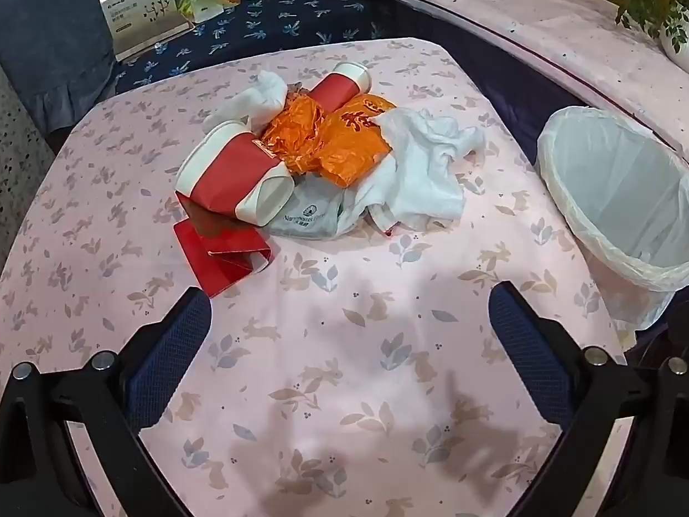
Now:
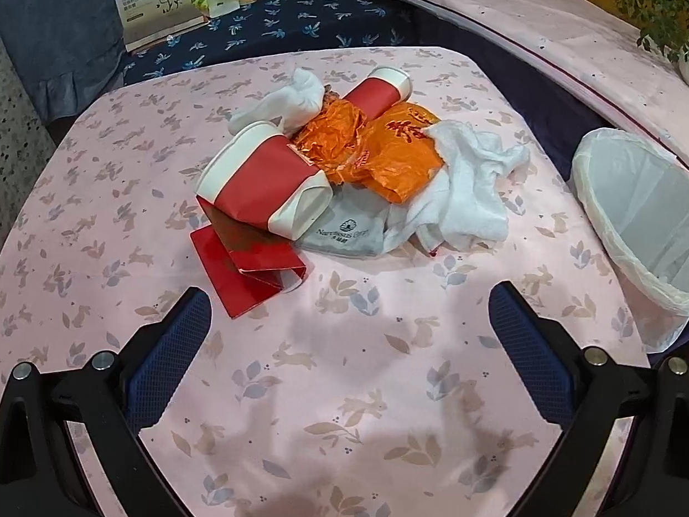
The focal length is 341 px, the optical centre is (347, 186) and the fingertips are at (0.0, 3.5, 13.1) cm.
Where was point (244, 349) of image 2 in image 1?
[219, 325]
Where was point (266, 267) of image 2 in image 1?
[233, 250]
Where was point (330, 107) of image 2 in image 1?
[292, 104]
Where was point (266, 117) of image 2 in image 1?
[234, 116]
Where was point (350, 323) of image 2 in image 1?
[311, 299]
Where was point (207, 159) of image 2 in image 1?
[185, 158]
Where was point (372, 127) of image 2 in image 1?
[330, 119]
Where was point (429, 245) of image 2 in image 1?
[383, 225]
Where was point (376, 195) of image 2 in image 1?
[330, 181]
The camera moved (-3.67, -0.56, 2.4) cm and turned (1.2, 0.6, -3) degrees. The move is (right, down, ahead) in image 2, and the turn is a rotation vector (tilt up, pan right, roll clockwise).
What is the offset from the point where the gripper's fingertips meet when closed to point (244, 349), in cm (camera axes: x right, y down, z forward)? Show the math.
Match in image 1: (219, 325)
Lens distortion: too large to triangulate
Estimated depth ≈ 20.9 cm
Right of the camera ≈ -7.1 cm
Down from the camera ≈ 11.3 cm
Offset = (right, down, depth) − fingertips = (-7.1, 11.3, 20.9) − (0.0, 3.5, 13.1) = (-7.1, 7.8, 7.8) cm
If I closed now, would that point be between the fingertips? no
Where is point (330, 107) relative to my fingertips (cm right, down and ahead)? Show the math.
Match in image 1: (292, 104)
Lens distortion: small
Corrected for the turn = (292, 104) rotated by (-1.2, -0.6, 3) degrees = (293, 109)
Shift in x = 293 − 330 = -37 px
Pixels from centre = 293 − 347 = -54 px
Depth = (focal length × move right − pixels from centre × move ahead) / shift = (341 × (-3.67) − (-54) × 2.4) / (-37) = (-1251.47 − (-129.6)) / (-37) = -1121.87 / (-37) = 30.3 cm
Right of the camera = (x − centre x) × depth / focal length = (330 − 347) × 30.3 / 341 = -1.5 cm
Down from the camera = (y − centre y) × depth / focal length = (107 − 186) × 30.3 / 341 = -7.0 cm
Offset = (right, down, depth) − fingertips = (-1.5, -7.0, 30.3) − (0.0, 3.5, 13.1) = (-1.5, -10.5, 17.2) cm
If I closed now, would that point be between the fingertips? no
